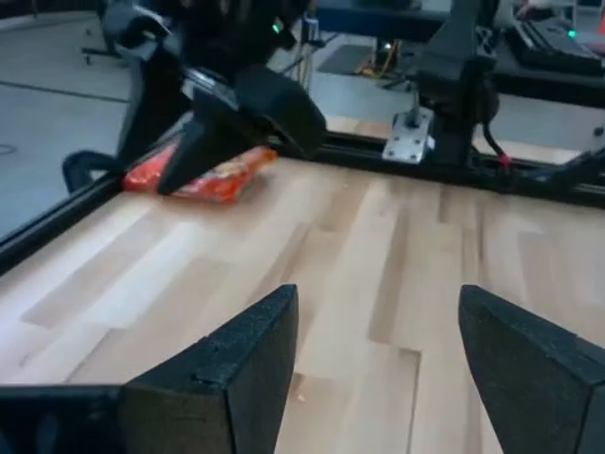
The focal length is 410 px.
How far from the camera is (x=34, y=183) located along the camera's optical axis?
91.66 inches

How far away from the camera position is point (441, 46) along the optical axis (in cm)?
44.4

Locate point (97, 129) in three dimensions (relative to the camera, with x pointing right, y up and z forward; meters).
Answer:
(-1.389, 0.667, 2.927)

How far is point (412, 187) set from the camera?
507mm

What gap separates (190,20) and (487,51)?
330mm

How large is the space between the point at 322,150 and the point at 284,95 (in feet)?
1.067

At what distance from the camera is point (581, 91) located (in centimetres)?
75.5

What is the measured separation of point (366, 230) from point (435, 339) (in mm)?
153

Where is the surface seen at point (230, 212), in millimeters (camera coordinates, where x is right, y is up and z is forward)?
(-78, 16, 460)

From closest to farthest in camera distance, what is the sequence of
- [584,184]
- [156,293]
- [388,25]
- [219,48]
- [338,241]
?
[219,48] < [156,293] < [338,241] < [584,184] < [388,25]

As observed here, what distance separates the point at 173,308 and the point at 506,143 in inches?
21.26

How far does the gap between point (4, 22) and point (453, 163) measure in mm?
5744

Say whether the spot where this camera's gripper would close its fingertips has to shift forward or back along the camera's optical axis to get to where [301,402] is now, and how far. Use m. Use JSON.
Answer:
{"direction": "forward", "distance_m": 0.163}

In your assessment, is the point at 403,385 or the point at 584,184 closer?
the point at 403,385

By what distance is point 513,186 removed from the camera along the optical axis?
0.487 m

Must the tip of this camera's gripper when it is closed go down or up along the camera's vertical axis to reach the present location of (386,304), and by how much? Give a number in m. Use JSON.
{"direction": "down", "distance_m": 0.046}

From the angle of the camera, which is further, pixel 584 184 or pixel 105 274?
pixel 584 184

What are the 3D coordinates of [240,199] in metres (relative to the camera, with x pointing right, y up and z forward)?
(-0.070, 0.031, 0.481)

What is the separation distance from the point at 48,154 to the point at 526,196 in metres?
2.814

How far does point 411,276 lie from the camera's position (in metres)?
0.370

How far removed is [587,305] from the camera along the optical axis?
33.5cm

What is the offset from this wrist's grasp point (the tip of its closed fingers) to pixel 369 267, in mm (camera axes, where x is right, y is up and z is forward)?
(43, -19, 273)

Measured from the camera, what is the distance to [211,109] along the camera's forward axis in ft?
0.845

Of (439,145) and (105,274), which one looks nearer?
(105,274)

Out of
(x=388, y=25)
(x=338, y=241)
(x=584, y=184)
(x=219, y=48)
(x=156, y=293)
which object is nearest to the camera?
(x=219, y=48)

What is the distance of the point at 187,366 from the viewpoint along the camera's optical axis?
65mm

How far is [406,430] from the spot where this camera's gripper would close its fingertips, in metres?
0.185
